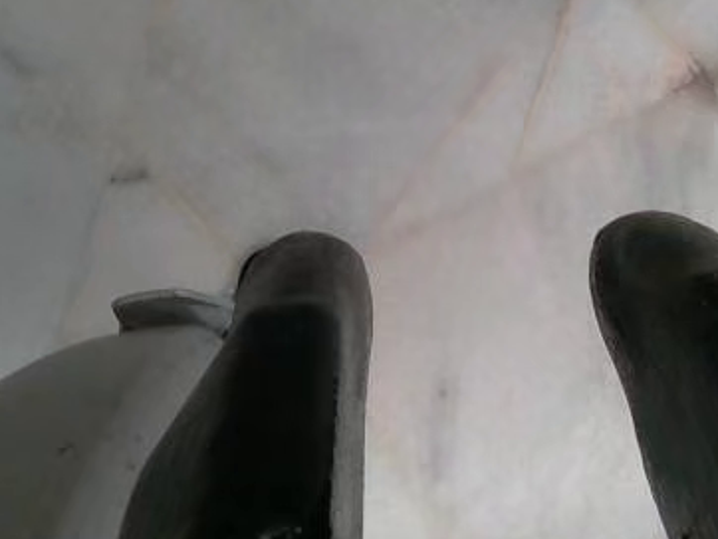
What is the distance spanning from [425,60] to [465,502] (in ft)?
1.176

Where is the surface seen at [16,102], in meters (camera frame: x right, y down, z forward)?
(-0.273, -0.134, 0.646)

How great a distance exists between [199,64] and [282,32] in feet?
0.233

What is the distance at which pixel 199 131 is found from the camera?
638 mm

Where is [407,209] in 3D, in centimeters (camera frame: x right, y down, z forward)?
(3.9, -4.8, 63.5)

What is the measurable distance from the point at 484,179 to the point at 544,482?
9.90 inches

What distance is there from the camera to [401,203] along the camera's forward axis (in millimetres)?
635

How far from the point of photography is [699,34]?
24.31 inches

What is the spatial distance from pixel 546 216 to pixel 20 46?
0.442m

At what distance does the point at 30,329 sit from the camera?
2.158 ft

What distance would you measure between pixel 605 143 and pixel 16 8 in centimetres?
48.3

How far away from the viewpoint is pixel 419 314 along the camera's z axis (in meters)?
0.642

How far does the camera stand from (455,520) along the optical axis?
2.160 feet

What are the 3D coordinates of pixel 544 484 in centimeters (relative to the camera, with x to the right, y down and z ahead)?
(15.2, 17.5, 65.2)

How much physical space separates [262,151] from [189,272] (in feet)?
0.371

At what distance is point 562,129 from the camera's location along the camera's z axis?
0.625m

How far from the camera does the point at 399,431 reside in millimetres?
653

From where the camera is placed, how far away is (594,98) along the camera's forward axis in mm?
623
